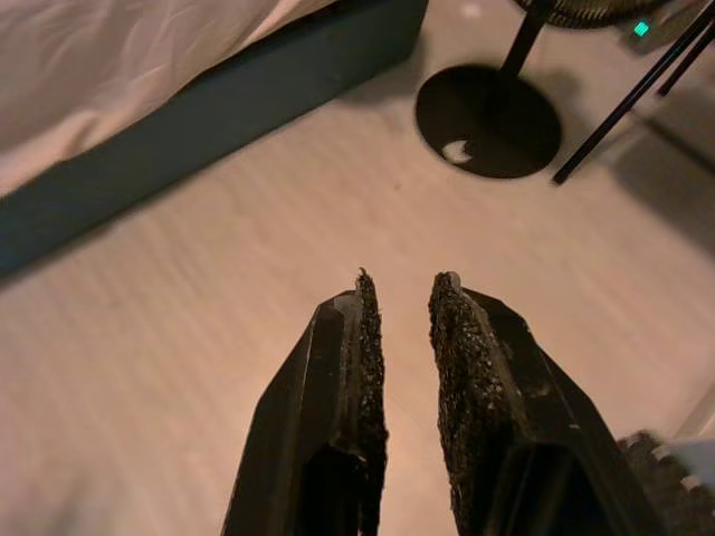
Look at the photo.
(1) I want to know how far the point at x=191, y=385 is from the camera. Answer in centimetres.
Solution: 67.8 centimetres
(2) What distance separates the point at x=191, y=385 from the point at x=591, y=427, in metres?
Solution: 0.698 metres
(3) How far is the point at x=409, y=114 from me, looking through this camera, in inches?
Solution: 38.4 inches
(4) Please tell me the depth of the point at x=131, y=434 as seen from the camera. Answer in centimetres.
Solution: 63.7 centimetres
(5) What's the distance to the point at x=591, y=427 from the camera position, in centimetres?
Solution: 6.1 centimetres
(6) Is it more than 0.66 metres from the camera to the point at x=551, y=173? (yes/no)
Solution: yes
